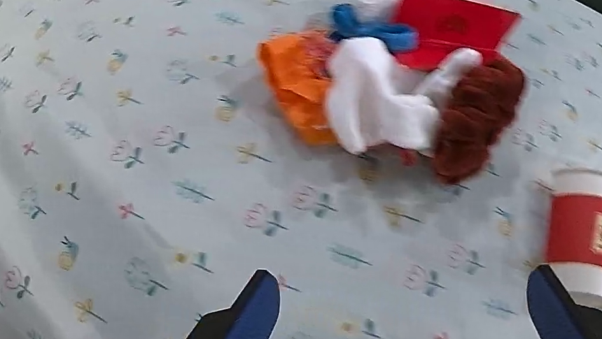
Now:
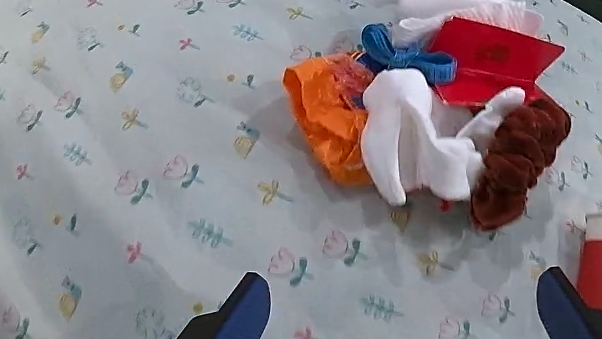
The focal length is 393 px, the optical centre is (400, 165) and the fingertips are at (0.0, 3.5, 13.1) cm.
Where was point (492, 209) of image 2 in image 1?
[449, 158]
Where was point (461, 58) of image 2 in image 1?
[422, 29]
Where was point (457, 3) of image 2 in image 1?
out of view
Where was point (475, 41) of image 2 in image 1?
[434, 12]
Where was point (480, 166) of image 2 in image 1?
[437, 121]
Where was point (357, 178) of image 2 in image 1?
[326, 137]
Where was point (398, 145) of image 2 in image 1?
[357, 103]
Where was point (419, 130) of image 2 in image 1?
[377, 89]
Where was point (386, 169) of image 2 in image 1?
[345, 122]
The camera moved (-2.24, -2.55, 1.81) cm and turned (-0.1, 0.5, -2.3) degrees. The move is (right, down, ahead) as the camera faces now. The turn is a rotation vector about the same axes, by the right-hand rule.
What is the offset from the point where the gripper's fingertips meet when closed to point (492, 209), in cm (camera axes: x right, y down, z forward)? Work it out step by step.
In image 1: (449, 158)
Lens distortion: small
With the camera's turn undone = (449, 158) rotated by (0.1, -0.5, 2.3) degrees = (446, 159)
Shift in y = 159 - 209 = -50 px
Pixels from centre = 159 - 165 = -6 px
Depth = (focal length * move down - pixels from centre * move ahead) / shift = (393 * (-2.55) - (-6) * 1.81) / (-50) = (-1002.15 - (-10.86)) / (-50) = -991.29 / (-50) = 19.8 cm
Right of the camera: about 4.8 cm
Down from the camera: about 2.3 cm
Offset = (right, down, depth) - fingertips = (4.8, 2.3, 19.8) - (0.0, 3.5, 13.1) = (4.8, -1.2, 6.7) cm
Would the fingertips close on that exact spot? no
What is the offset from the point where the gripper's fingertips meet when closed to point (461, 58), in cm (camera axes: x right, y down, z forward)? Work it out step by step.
In image 1: (422, 29)
Lens distortion: small
With the camera's turn undone = (422, 29) rotated by (0.1, -0.5, 2.3) degrees = (424, 29)
Shift in x = 424 - 461 = -37 px
Pixels from centre = 424 - 400 = 24 px
Depth = (focal length * move right - pixels from centre * move ahead) / shift = (393 * (-2.24) - 24 * 1.81) / (-37) = (-880.32 - 43.44) / (-37) = -923.76 / (-37) = 25.0 cm
Right of the camera: about 4.0 cm
Down from the camera: about -7.0 cm
Offset = (right, down, depth) - fingertips = (4.0, -7.0, 25.0) - (0.0, 3.5, 13.1) = (4.0, -10.5, 11.9) cm
Would the fingertips close on that exact spot? no
